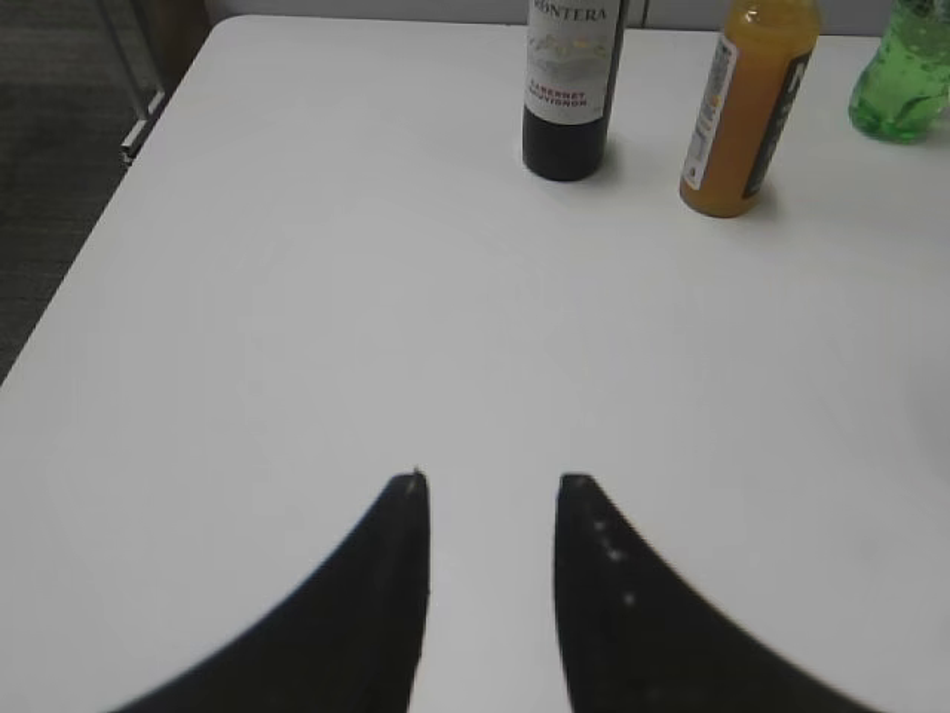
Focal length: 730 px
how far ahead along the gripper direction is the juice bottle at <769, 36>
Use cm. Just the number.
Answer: 31.2
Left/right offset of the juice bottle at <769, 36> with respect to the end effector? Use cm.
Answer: 14.7 right
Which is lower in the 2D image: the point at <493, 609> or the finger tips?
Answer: the point at <493, 609>
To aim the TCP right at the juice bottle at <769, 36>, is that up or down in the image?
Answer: up
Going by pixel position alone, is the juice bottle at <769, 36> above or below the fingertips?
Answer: above
